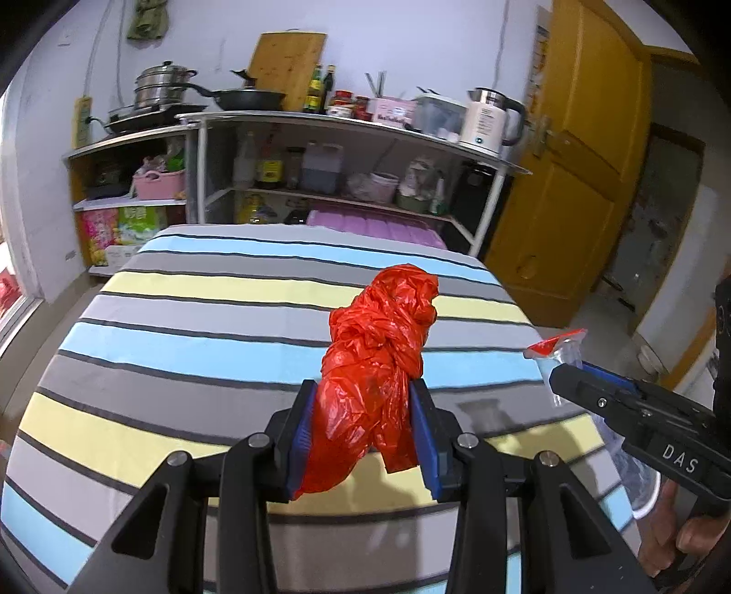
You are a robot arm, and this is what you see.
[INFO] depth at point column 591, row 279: 1192 millimeters.
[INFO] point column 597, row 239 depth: 1028 millimeters.
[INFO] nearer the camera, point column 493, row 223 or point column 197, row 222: Point column 197, row 222.
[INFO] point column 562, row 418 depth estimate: 225 millimeters.
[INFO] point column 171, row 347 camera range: 210 millimeters.
